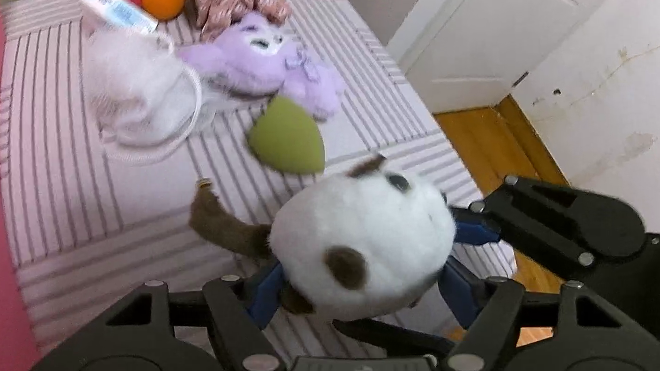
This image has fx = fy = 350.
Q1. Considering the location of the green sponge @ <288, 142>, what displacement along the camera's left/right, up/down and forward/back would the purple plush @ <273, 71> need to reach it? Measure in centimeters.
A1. 1.3 cm to the right, 4.7 cm down, 1.0 cm back

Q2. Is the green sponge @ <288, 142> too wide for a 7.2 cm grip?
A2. No

